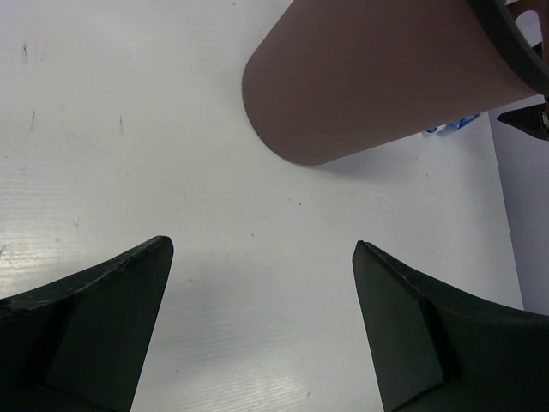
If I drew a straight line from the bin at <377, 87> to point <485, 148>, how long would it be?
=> 56.2 centimeters
